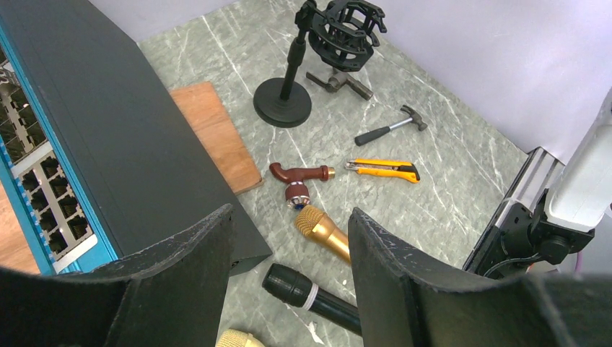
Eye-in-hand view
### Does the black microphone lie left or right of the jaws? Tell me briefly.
Left, judging by the image.

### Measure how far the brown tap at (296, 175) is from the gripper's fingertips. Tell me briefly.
The gap is 0.361 m.

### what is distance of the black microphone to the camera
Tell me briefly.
Estimated at 0.409 m.

